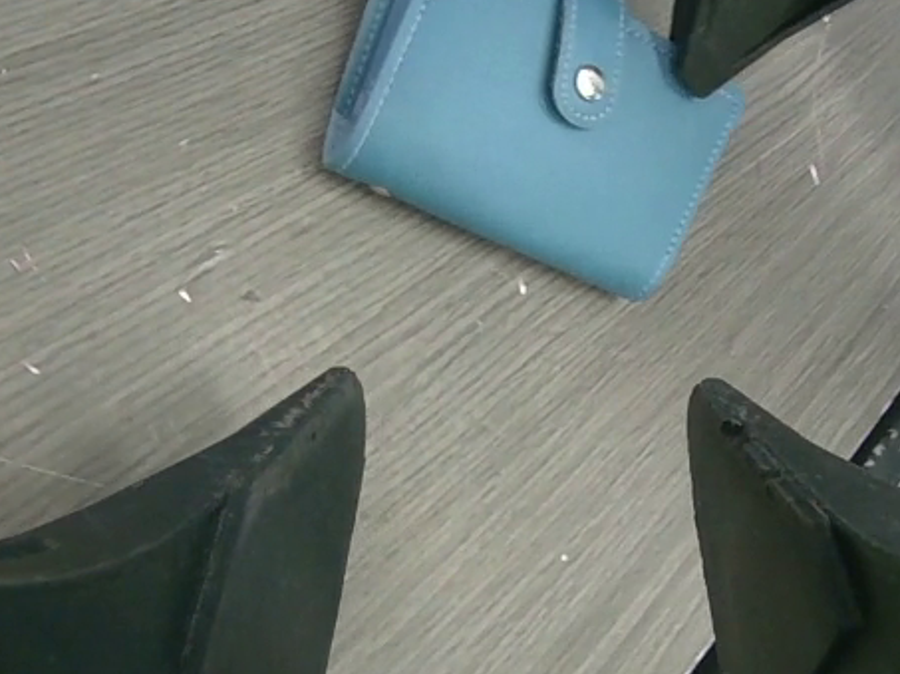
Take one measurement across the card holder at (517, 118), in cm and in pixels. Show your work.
Real size ≈ 11.0 cm
Opposite edges: (362, 24), (711, 180)
Size in the image = √((711 - 362)² + (180 - 24)²) = 382 px
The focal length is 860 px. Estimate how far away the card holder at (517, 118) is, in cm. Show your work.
Distance = focal length · real size / size in the image = 860 · 11.0 / 382 = 24.8 cm
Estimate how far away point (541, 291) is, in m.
0.26
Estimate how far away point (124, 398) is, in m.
0.18
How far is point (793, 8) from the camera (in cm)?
23.3
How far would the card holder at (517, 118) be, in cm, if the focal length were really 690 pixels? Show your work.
Distance = focal length · real size / size in the image = 690 · 11.0 / 382 = 19.9 cm
